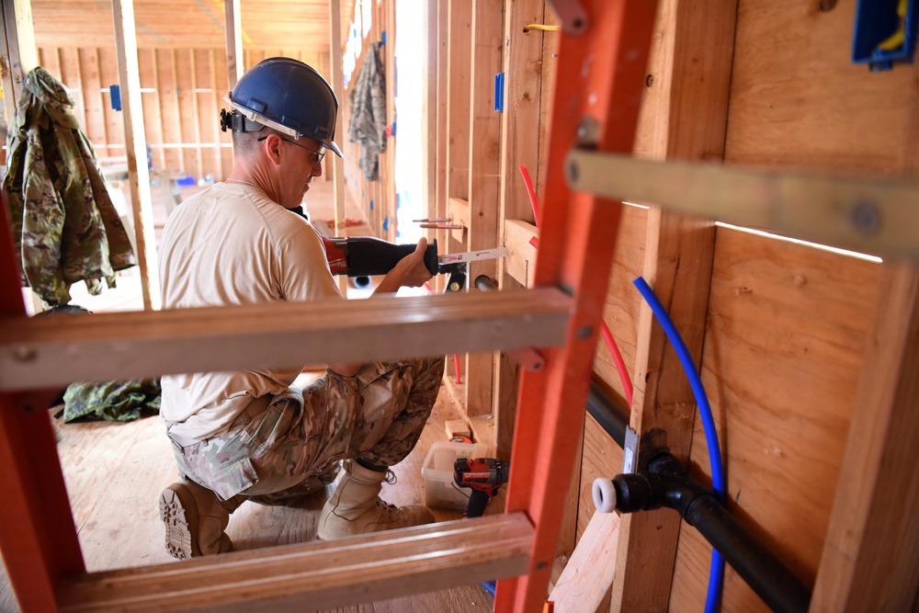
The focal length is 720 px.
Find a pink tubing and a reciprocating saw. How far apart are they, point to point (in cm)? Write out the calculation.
Pink tubing: pixel (618, 361), depth ~ 133.7 cm
Reciprocating saw: pixel (391, 255), depth ~ 211.9 cm
Difference in the image plane ~ 55.8 cm
Depth difference = 211.9 - 133.7 = 78.2 cm
Distance = sqrt(difference in the image plane**2 + depth difference**2) = sqrt(55.8**2 + 78.2**2) = 96.1 cm
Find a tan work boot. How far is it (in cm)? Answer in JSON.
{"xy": [364, 506], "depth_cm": 191.3}
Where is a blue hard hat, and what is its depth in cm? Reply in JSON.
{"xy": [285, 101], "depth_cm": 170.9}
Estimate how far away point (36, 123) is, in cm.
271.7
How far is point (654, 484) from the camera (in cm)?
117.0
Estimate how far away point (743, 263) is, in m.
1.122
